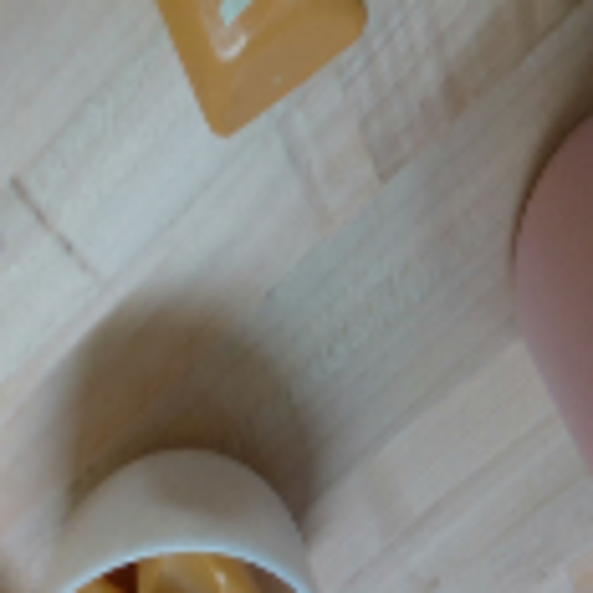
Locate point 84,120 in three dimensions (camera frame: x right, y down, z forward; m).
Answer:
(-0.061, -0.038, 0.183)

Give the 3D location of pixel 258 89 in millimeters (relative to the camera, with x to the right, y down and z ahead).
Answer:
(-10, -39, 161)

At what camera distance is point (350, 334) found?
0.220m

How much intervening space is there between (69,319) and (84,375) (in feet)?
0.055

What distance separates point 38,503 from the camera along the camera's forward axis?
9.11 inches

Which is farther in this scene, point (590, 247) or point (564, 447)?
point (564, 447)

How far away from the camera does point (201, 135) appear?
0.622 feet

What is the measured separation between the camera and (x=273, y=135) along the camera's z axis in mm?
190

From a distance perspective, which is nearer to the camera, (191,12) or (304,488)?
(191,12)

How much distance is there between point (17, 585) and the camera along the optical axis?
0.800 ft

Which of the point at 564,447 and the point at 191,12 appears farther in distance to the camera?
the point at 564,447

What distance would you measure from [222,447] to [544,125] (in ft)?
0.447

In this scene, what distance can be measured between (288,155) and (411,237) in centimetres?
4.7

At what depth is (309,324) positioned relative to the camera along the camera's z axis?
0.217m

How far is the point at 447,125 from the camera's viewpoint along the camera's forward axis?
0.196 meters

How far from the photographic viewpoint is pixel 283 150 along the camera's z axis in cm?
19.2

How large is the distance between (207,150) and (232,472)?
0.278 ft

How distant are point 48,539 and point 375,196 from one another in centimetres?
15.5

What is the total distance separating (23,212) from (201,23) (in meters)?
0.077

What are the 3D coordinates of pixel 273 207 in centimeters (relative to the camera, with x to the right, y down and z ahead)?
(-0.7, -2.1, 20.0)

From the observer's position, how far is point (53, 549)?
9.53 inches
